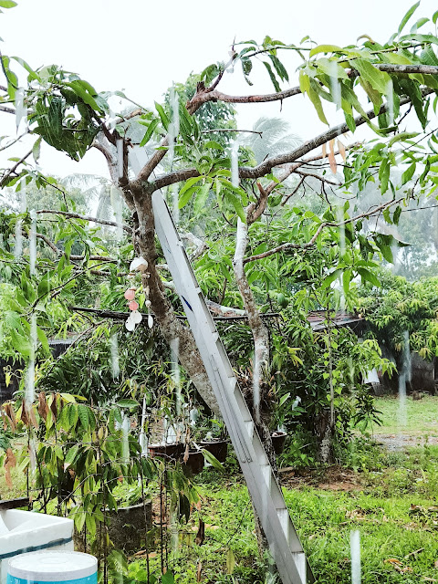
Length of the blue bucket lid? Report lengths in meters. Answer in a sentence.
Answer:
That's around 0.34 m.
